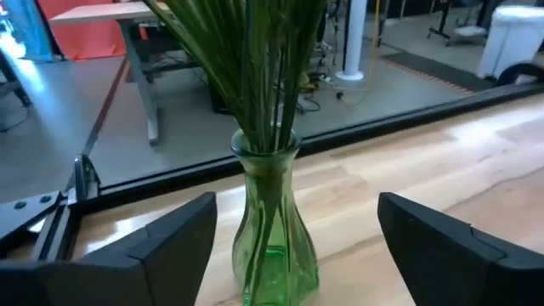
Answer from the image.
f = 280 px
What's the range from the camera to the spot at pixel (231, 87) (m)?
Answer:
0.11
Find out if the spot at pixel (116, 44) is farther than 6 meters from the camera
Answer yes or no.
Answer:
No
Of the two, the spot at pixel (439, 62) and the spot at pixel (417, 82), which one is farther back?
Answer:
spot at pixel (439, 62)
